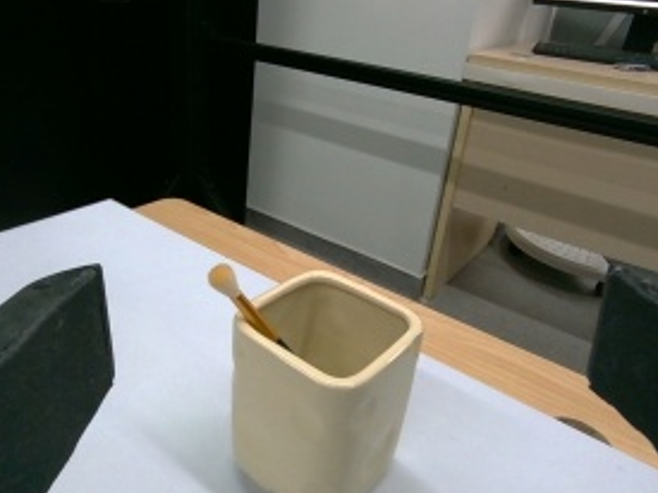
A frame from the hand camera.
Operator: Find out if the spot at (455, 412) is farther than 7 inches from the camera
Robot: Yep
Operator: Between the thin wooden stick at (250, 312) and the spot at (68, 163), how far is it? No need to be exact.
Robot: 55 inches
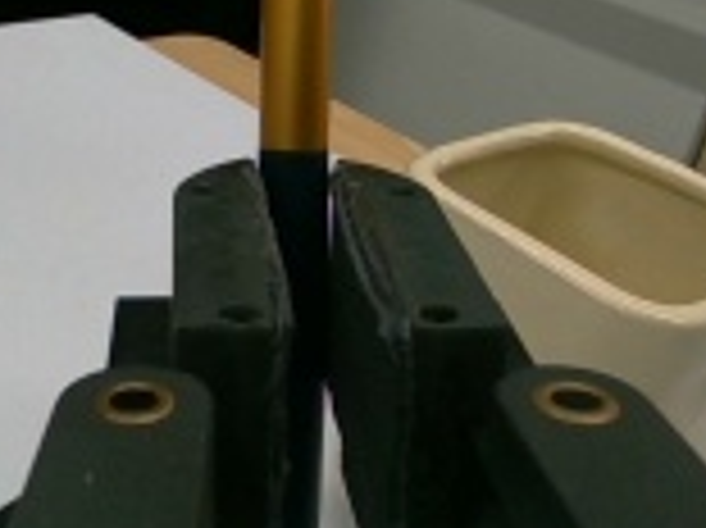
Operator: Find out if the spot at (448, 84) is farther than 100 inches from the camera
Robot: Nope
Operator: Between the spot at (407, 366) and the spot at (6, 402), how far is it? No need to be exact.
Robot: 10 inches
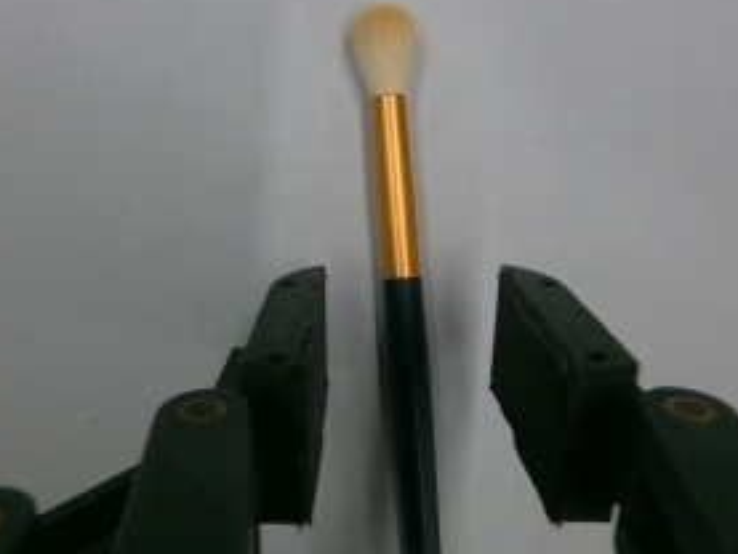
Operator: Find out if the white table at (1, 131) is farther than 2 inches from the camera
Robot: Yep
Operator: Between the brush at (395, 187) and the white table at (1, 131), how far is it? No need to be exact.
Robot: 3 inches
